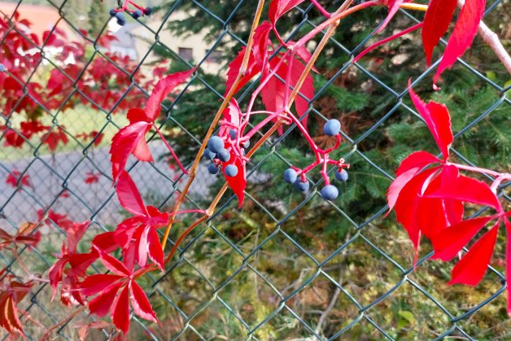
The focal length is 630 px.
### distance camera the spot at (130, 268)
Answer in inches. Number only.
18.4

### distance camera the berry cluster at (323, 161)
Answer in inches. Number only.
14.3

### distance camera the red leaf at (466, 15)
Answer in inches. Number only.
12.5

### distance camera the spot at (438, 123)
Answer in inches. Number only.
13.9

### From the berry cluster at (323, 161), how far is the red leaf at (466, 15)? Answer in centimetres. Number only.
10.7

